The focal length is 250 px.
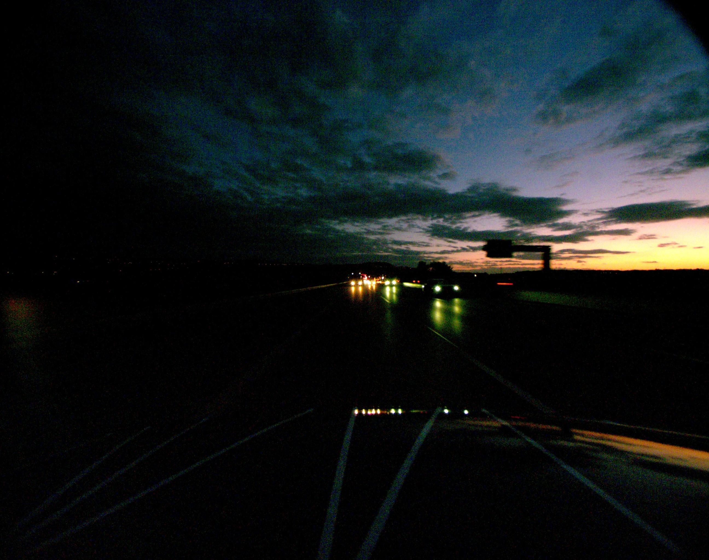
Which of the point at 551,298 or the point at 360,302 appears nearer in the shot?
the point at 551,298

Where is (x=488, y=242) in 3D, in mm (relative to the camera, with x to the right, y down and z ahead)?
(21674, -6657, 40702)

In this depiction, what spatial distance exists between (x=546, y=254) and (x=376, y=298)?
121 ft

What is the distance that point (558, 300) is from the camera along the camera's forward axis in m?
12.6

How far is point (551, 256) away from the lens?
134 ft

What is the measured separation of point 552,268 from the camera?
4080 centimetres

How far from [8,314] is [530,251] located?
58641 millimetres

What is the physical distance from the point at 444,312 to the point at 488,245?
3464 cm

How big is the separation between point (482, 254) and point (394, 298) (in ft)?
91.2

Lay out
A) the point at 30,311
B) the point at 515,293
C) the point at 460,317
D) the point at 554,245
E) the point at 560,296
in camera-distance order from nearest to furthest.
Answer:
the point at 460,317 → the point at 560,296 → the point at 515,293 → the point at 30,311 → the point at 554,245

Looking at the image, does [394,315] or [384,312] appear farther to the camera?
[384,312]

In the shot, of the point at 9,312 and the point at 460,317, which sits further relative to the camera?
the point at 9,312

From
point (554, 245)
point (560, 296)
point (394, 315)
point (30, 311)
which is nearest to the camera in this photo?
point (394, 315)

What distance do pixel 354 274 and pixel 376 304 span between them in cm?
4883

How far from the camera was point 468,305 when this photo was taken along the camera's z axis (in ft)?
46.5

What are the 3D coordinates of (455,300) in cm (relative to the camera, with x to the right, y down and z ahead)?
(695, 124, 1738)

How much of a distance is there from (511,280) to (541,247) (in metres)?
9.10

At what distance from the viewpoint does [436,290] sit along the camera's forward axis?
2259 cm

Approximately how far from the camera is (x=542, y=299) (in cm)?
1363

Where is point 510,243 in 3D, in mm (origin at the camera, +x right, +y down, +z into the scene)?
(25215, -6378, 40578)

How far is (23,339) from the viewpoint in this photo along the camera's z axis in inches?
190

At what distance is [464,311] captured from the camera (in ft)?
39.8

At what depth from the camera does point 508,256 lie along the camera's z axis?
40712mm
